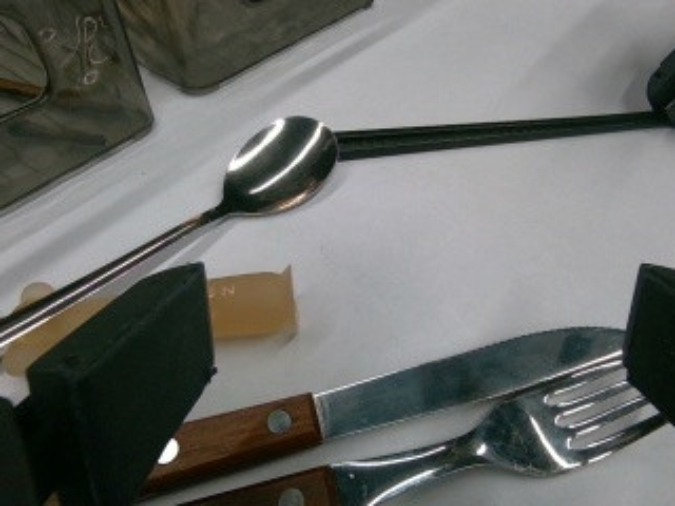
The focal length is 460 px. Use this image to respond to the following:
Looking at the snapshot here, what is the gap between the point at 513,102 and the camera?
0.23m

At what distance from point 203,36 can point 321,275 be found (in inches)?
4.92

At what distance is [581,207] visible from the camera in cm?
18.1

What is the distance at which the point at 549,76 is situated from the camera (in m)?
0.25

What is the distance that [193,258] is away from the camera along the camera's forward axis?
0.16 m

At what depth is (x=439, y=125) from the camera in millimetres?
209

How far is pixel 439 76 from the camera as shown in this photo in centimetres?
24.2

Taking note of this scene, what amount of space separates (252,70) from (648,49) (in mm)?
247

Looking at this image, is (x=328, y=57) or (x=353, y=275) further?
(x=328, y=57)

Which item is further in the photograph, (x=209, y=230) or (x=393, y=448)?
(x=209, y=230)

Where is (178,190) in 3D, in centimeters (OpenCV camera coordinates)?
(-6.1, -2.4, 18.2)

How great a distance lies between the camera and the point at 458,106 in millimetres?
224

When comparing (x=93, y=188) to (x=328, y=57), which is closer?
(x=93, y=188)

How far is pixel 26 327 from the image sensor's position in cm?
13.4

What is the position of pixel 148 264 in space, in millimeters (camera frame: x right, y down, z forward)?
(-63, 4, 159)

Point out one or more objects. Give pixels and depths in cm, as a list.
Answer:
- fork [522,429]: 11.9 cm
- steel spoon [279,163]: 17.8 cm
- wood-handled knife [458,384]: 12.7 cm

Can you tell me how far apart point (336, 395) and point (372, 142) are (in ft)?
0.38

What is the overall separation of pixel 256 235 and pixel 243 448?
7.6 centimetres
